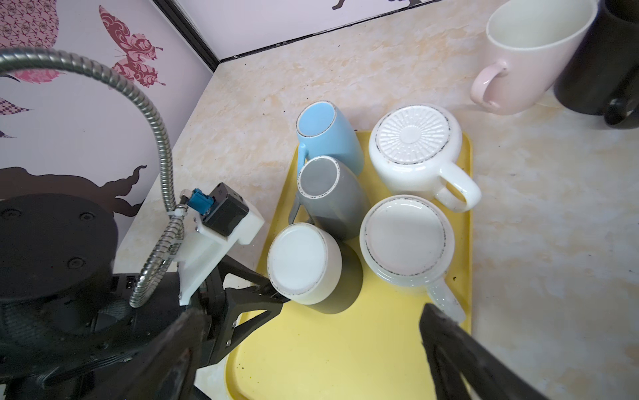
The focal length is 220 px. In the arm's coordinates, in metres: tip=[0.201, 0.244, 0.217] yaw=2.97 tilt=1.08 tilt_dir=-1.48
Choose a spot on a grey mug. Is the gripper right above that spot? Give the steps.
Grey mug: pixel (331, 196)
Going straight down, the gripper lands at: (388, 328)
Gap right in the picture ≈ -0.022 m
Gap up in the picture ≈ 0.114 m
Picture right, in the arm's axes = (cos(yaw), sin(yaw)) = (cos(2.97), sin(2.97)) = (-0.985, 0.171)
Picture up, in the arm's axes = (-sin(yaw), cos(yaw)) = (-0.171, -0.985)
Move = gap right × picture right + gap up × picture up = -0.022 × (-0.985, 0.171) + 0.114 × (-0.171, -0.985) = (0.002, -0.116) m
New position = tip + move = (0.201, 0.244) + (0.002, -0.116) = (0.203, 0.128) m
Length of the move = √(0.002² + (-0.116)²) = 0.116 m
Lined up (within 0.02 m)? 0.116 ≥ 0.02, so no
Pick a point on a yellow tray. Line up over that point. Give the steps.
Yellow tray: pixel (349, 354)
Going straight down, the gripper lands at: (388, 328)
Gap right in the picture ≈ -0.048 m
Gap up in the picture ≈ -0.023 m
Picture right, in the arm's axes = (cos(yaw), sin(yaw)) = (cos(2.97), sin(2.97)) = (-0.985, 0.171)
Picture up, in the arm's axes = (-sin(yaw), cos(yaw)) = (-0.171, -0.985)
Move = gap right × picture right + gap up × picture up = -0.048 × (-0.985, 0.171) + (-0.023) × (-0.171, -0.985) = (0.051, 0.014) m
New position = tip + move = (0.201, 0.244) + (0.051, 0.014) = (0.252, 0.258) m
Length of the move = √(0.051² + 0.014²) = 0.053 m
Lined up before moving (within 0.02 m)? 0.053 ≥ 0.02, so no
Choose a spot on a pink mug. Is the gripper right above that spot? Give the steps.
Pink mug: pixel (535, 32)
Going straight down, the gripper lands at: (388, 328)
Gap right in the picture ≈ 0.227 m
Gap up in the picture ≈ 0.270 m
Picture right, in the arm's axes = (cos(yaw), sin(yaw)) = (cos(2.97), sin(2.97)) = (-0.985, 0.171)
Picture up, in the arm's axes = (-sin(yaw), cos(yaw)) = (-0.171, -0.985)
Move = gap right × picture right + gap up × picture up = 0.227 × (-0.985, 0.171) + 0.270 × (-0.171, -0.985) = (-0.270, -0.227) m
New position = tip + move = (0.201, 0.244) + (-0.270, -0.227) = (-0.069, 0.017) m
Length of the move = √((-0.270)² + (-0.227)²) = 0.353 m
Lined up (within 0.02 m)? 0.353 ≥ 0.02, so no
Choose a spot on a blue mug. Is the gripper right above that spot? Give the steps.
Blue mug: pixel (327, 136)
Going straight down, the gripper lands at: (388, 328)
Gap right in the picture ≈ -0.021 m
Gap up in the picture ≈ 0.193 m
Picture right, in the arm's axes = (cos(yaw), sin(yaw)) = (cos(2.97), sin(2.97)) = (-0.985, 0.171)
Picture up, in the arm's axes = (-sin(yaw), cos(yaw)) = (-0.171, -0.985)
Move = gap right × picture right + gap up × picture up = -0.021 × (-0.985, 0.171) + 0.193 × (-0.171, -0.985) = (-0.012, -0.194) m
New position = tip + move = (0.201, 0.244) + (-0.012, -0.194) = (0.189, 0.050) m
Length of the move = √((-0.012)² + (-0.194)²) = 0.194 m
Lined up (within 0.02 m)? 0.194 ≥ 0.02, so no
